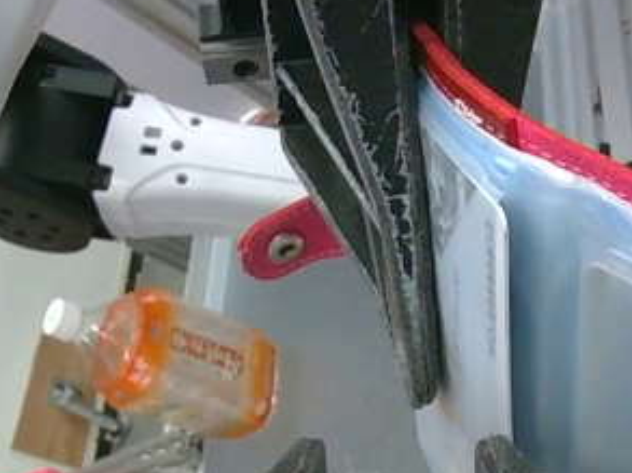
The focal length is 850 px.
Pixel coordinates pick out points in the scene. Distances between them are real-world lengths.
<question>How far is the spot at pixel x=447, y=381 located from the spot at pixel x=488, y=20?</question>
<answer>Roughly 6.9 cm in a straight line.</answer>
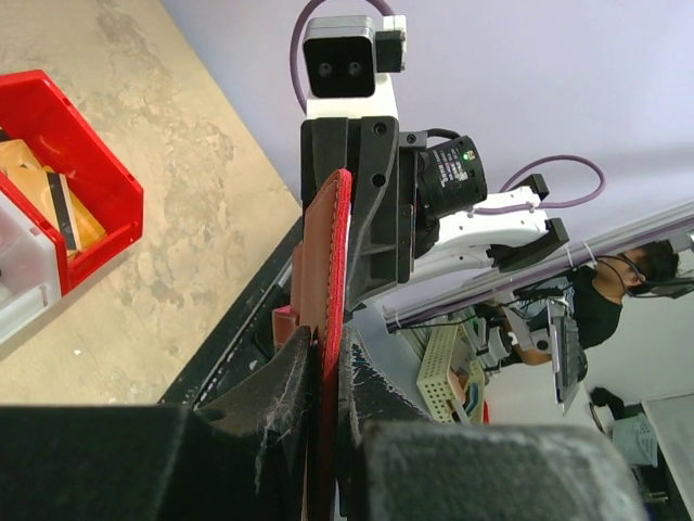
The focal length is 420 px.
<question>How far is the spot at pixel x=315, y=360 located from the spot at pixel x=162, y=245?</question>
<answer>Roughly 47.7 cm in a straight line.</answer>
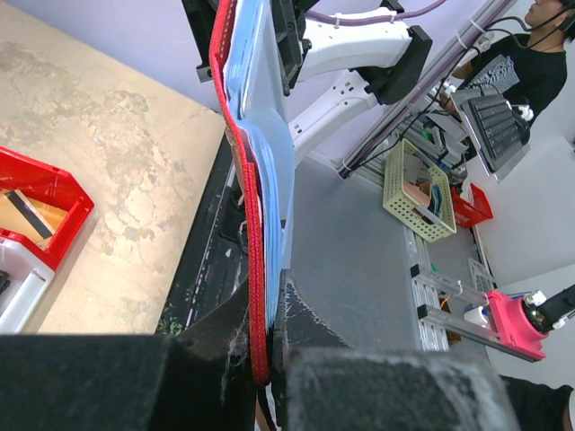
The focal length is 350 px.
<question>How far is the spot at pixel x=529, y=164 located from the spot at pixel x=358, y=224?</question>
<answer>Roughly 285.3 cm in a straight line.</answer>
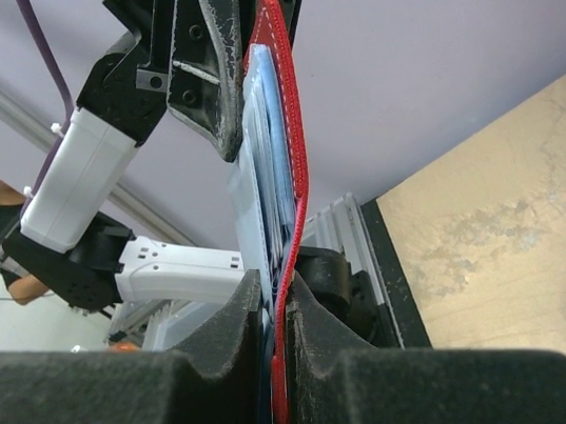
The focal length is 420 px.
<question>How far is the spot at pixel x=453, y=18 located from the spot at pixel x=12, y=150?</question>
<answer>Roughly 86.6 cm in a straight line.</answer>
